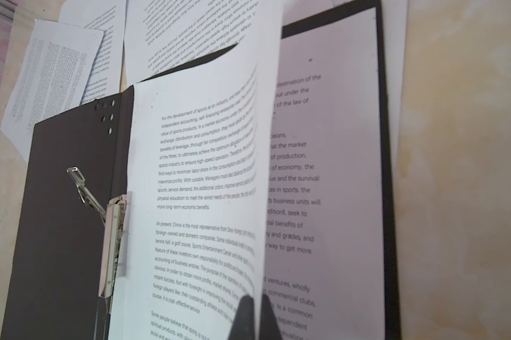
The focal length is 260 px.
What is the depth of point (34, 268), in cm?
32.7
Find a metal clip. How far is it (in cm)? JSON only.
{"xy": [72, 170], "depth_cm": 20.1}
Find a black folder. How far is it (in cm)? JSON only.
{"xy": [57, 312], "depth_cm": 28.1}
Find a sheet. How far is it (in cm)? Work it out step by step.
Location: (62, 48)
Endpoints: (24, 159), (70, 25)
Apparent size = sqrt((70 - 24)^2 + (159 - 25)^2) = 142 px
Actual size ≈ 20.9 cm
Depth = focal length * actual size / apparent size = 260 * 20.9 / 142 = 38.3 cm
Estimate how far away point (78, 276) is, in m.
0.268
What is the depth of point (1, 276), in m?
0.388
